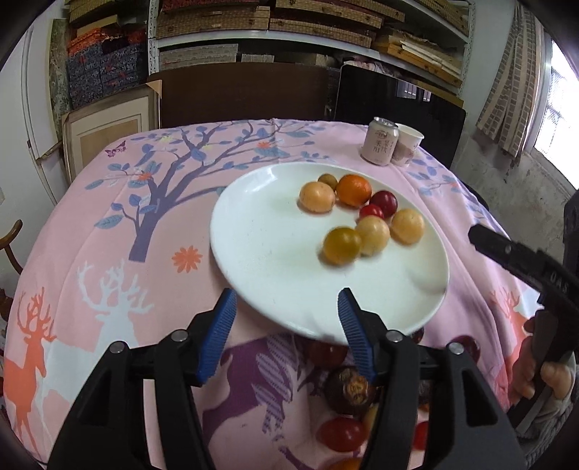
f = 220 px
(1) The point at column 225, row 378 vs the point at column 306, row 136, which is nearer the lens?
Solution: the point at column 225, row 378
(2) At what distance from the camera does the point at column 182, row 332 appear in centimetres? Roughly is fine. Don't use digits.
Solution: seven centimetres
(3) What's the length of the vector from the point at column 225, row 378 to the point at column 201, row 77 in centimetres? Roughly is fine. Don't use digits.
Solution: one hundred thirteen centimetres
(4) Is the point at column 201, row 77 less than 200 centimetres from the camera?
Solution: yep
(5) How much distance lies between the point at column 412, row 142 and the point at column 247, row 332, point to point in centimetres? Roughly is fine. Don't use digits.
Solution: forty-six centimetres
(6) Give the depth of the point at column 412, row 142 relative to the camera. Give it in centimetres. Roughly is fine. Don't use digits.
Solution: thirty-eight centimetres
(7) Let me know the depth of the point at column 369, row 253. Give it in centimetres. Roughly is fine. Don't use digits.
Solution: twenty-two centimetres
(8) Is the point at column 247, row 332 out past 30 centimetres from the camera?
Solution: nope
